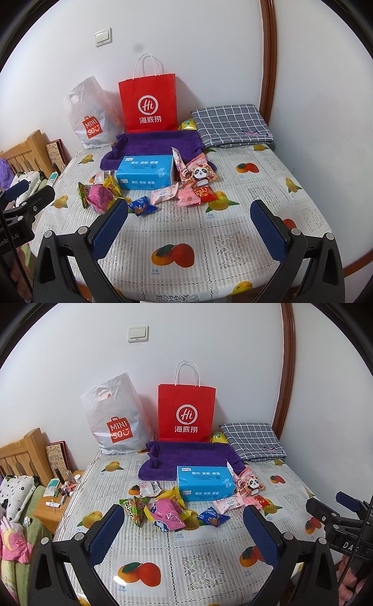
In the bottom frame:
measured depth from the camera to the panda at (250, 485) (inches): 15
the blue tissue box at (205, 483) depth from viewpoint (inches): 14
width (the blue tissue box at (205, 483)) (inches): 4
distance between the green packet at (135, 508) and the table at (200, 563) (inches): 7
